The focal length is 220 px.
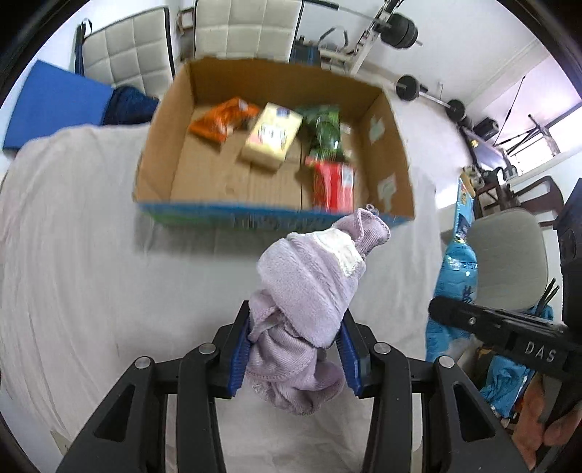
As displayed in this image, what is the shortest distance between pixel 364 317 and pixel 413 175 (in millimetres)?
328

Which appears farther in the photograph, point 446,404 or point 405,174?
point 405,174

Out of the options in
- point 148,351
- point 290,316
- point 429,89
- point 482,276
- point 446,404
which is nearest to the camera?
point 446,404

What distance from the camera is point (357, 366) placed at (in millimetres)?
70

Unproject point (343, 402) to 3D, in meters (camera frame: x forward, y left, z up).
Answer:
(0.296, -0.082, -0.260)

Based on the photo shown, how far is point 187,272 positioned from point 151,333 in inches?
4.33

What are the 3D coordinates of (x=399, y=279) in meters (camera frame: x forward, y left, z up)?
(0.365, -0.191, -0.060)

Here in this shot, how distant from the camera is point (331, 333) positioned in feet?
0.30

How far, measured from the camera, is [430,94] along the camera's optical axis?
1719 mm

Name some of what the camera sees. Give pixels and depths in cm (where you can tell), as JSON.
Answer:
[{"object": "orange snack packet", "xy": [222, 120], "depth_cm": 30.5}, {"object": "red packet", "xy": [333, 182], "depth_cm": 32.1}, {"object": "pale yellow carton", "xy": [273, 136], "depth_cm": 30.1}, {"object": "white-sheeted table", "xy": [73, 255]}, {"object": "green bag", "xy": [324, 127], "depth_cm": 32.1}]

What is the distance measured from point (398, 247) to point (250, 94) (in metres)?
0.39

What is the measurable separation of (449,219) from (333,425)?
1.68 metres

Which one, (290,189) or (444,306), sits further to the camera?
(290,189)

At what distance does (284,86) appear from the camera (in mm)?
319

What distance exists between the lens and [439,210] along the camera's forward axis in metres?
1.40

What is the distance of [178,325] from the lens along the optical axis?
10.58 inches

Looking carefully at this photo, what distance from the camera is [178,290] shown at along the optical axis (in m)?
0.28

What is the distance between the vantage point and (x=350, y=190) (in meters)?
0.33
